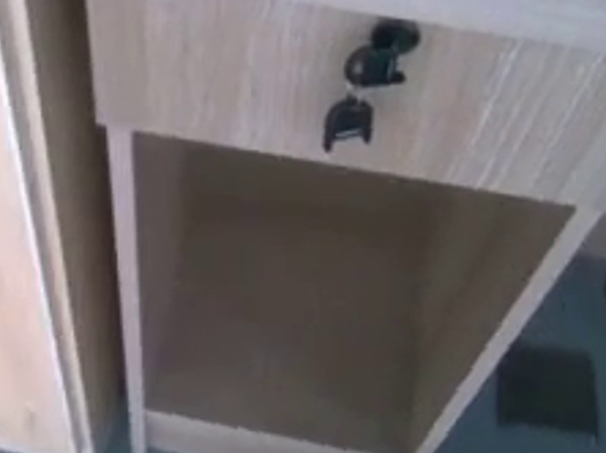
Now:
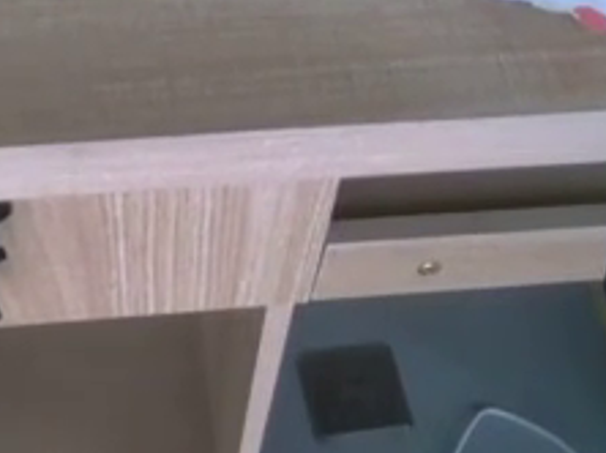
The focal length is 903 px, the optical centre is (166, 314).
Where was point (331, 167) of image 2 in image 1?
out of view
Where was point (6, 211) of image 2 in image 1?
[415, 41]
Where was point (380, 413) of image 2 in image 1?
[569, 417]
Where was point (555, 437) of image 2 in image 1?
out of view
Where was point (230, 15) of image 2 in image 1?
out of view
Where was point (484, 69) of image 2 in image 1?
out of view
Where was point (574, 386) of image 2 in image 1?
out of view
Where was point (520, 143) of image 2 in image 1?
out of view
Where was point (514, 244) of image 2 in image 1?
out of view
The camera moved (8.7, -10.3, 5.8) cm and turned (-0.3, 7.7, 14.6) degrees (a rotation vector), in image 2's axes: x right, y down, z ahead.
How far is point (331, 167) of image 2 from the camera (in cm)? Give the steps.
Match in image 1: out of view, so can't triangulate
Depth: about 33.3 cm
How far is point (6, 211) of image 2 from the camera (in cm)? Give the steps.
Match in image 1: (415, 41)
Lens distortion: small
Corrected for the turn = (415, 41) rotated by (0.3, -7.7, -14.6) degrees = (215, 4)
Parallax in x = 215 - 6 = 209 px
Pixels from centre = 215 - 166 = 49 px
Depth = (focal length * move right - pixels from centre * move ahead) / parallax = (903 * 8.7 - 49 * 5.8) / 209 = (7856.1 - 284.2) / 209 = 7571.9 / 209 = 36.2 cm
